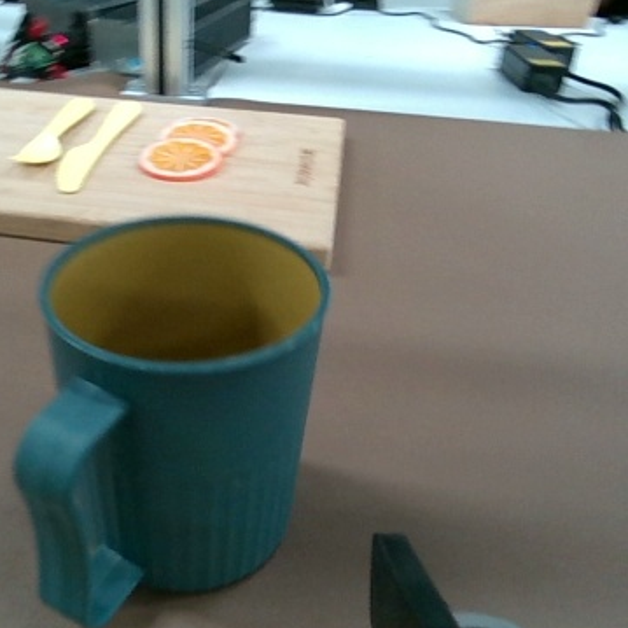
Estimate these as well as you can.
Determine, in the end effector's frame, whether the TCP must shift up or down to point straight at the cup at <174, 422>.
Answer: Up.
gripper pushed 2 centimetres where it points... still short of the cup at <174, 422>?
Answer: No.
